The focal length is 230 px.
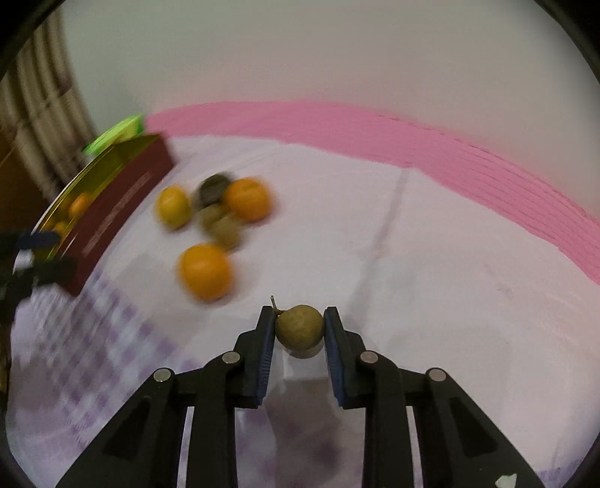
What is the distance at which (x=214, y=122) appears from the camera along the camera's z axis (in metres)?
0.348

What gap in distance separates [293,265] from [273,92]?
0.364 meters

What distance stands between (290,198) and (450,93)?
29.3cm

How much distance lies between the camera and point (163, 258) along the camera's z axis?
17.8 centimetres

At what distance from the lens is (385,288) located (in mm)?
147

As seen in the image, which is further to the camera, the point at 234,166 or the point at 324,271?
the point at 234,166

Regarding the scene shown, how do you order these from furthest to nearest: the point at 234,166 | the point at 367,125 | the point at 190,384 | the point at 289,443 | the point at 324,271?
the point at 367,125
the point at 234,166
the point at 324,271
the point at 289,443
the point at 190,384

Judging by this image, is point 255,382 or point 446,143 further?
point 446,143

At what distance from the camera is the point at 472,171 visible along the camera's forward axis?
218mm

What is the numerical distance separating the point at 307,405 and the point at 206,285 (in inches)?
3.66

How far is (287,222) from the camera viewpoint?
189 mm

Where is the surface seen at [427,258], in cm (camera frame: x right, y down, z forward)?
(9.8, 0.3, 15.7)

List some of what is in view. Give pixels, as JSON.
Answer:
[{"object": "short stem", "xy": [273, 305]}]

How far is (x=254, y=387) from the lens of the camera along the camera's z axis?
0.221 feet

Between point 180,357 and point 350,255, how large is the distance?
14.0cm

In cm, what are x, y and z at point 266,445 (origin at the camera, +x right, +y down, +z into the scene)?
(-1.8, 10.6, 9.6)

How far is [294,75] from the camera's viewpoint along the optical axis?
31.0 centimetres

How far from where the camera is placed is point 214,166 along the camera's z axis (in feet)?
0.835
